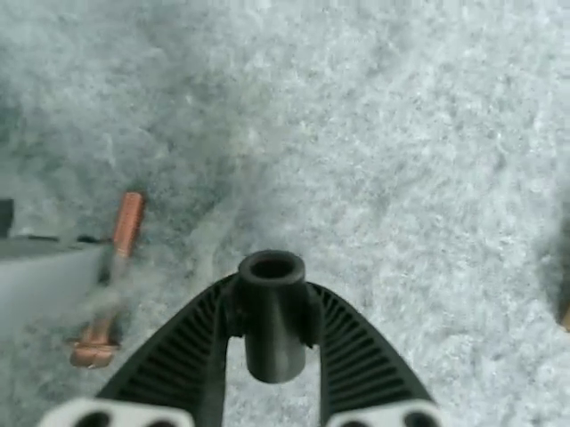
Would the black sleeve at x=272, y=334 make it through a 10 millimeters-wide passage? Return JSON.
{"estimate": false}
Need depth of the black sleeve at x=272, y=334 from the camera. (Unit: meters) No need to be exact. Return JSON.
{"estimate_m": 0.11}
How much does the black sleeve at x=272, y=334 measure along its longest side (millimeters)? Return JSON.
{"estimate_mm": 40}
